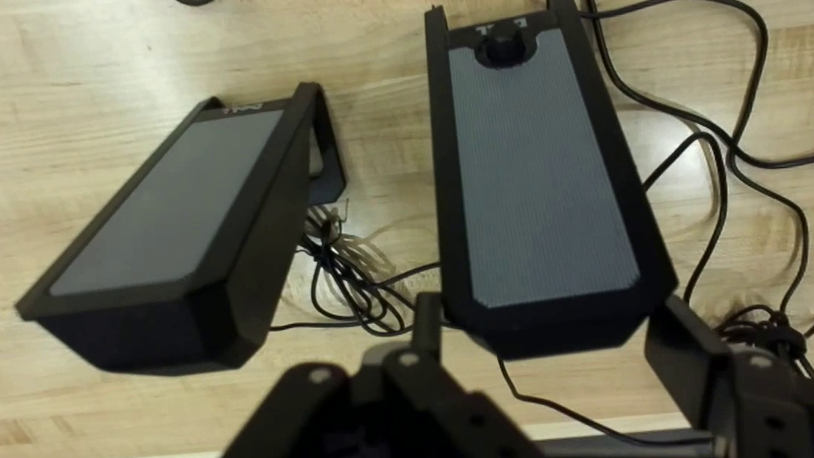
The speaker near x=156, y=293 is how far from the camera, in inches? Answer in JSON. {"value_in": 5.9}
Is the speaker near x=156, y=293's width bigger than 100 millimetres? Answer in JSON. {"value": false}
